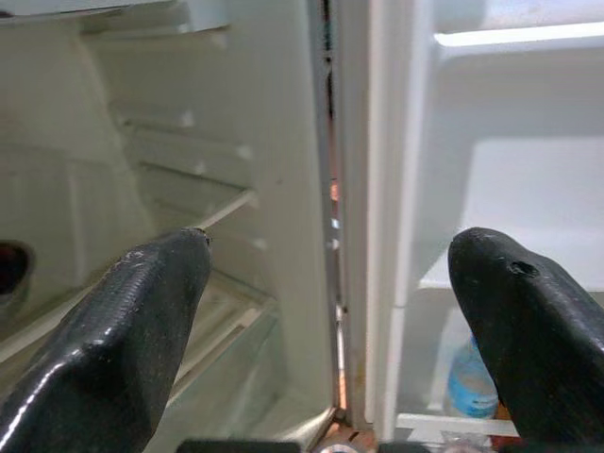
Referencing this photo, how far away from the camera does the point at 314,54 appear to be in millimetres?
331

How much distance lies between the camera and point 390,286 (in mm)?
337

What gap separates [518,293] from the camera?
0.071 m

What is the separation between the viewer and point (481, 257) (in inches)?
3.33

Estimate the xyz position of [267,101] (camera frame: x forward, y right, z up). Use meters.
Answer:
(0.377, -0.036, 0.126)

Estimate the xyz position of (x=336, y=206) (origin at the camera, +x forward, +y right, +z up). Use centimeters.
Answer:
(40.6, 3.5, 2.4)

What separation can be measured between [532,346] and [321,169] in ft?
1.094

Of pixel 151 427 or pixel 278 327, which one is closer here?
pixel 151 427

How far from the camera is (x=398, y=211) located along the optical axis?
0.286m

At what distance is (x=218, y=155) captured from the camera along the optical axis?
45.7 cm

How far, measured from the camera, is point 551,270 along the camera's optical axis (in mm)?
69

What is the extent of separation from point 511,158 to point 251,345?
0.386 m

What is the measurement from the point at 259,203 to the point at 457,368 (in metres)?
0.310

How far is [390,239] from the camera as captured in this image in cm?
31.3

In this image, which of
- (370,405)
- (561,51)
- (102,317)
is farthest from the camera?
(370,405)

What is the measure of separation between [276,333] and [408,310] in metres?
0.262

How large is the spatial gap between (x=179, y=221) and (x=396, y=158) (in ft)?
1.291

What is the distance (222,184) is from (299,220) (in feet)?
0.373

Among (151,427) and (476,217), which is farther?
(476,217)

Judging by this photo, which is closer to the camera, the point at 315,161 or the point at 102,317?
the point at 102,317

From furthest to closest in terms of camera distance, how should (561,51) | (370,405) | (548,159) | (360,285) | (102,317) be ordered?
(370,405)
(360,285)
(548,159)
(561,51)
(102,317)

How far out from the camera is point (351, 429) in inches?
24.87

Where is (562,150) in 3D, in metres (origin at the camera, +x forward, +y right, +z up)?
(0.317, 0.217, 0.066)
